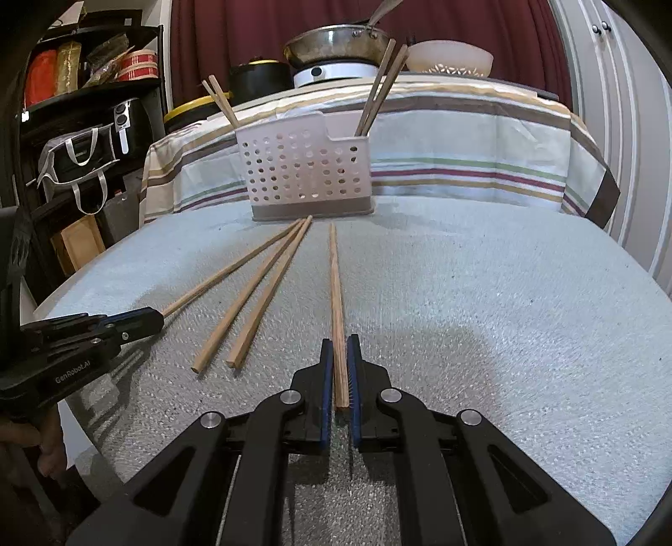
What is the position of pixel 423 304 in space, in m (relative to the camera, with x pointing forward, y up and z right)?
(0.168, -0.014, 0.057)

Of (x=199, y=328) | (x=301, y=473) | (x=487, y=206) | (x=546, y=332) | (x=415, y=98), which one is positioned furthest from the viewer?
(x=415, y=98)

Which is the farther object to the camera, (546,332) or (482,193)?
(482,193)

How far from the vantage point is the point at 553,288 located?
0.160 meters

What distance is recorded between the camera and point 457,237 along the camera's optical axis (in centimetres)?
25.1

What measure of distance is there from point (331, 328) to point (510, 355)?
0.111m

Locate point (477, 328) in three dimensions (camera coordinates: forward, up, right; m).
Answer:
(0.142, -0.028, 0.087)

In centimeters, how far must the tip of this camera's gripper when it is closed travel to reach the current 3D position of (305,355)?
2.5

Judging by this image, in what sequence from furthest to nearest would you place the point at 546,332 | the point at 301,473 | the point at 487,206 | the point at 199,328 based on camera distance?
1. the point at 487,206
2. the point at 199,328
3. the point at 546,332
4. the point at 301,473

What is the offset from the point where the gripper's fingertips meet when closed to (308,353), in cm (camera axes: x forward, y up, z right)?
(1.5, -0.4, -1.8)

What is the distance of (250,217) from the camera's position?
1.270ft

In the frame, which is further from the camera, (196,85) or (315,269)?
(196,85)

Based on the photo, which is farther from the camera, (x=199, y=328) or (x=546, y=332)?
(x=199, y=328)

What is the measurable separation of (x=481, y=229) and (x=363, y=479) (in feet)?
0.928

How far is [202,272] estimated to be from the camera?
0.808 feet

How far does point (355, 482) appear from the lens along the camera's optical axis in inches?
3.15

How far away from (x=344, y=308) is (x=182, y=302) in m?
0.142

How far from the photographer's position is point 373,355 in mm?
137

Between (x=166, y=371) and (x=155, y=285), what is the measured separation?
14.7cm

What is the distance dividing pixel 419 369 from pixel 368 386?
5.4cm

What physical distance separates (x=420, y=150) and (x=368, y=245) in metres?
0.311

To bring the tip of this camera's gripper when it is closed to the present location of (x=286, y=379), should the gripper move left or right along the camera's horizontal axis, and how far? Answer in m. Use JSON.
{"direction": "left", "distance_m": 0.029}

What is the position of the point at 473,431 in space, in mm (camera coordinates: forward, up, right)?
(55, -41, 37)

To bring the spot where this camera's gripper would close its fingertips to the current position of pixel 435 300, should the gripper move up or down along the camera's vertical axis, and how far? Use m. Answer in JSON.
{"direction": "up", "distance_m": 0.024}

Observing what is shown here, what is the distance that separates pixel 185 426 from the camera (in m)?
0.103

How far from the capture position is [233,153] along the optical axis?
1.800 ft

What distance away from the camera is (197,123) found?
61.8cm
